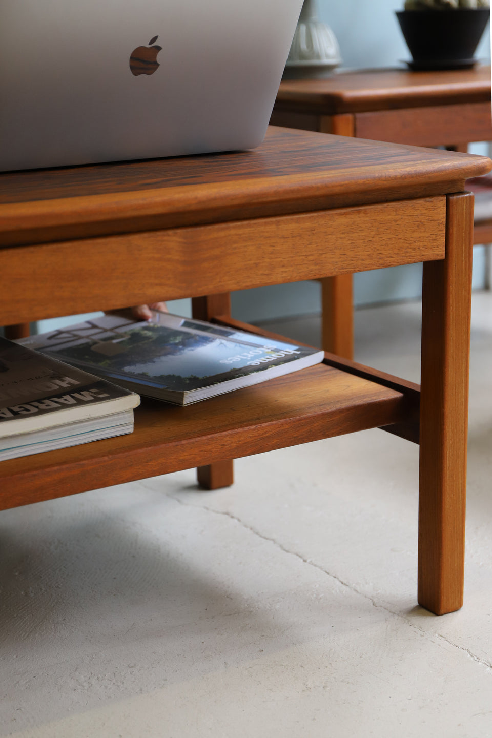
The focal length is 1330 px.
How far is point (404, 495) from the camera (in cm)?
155.6
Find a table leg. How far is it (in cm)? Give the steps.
Location: (445, 415)
Edges: (439, 612), (453, 196)
Size in the image = √((453 - 439)² + (612 - 196)²) = 416 px
True size ≈ 39.0 cm
Depth = focal length · true size / size in the image = 1330 · 39.0 / 416 = 124.7 cm
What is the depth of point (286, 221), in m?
1.121
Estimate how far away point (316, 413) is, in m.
1.238
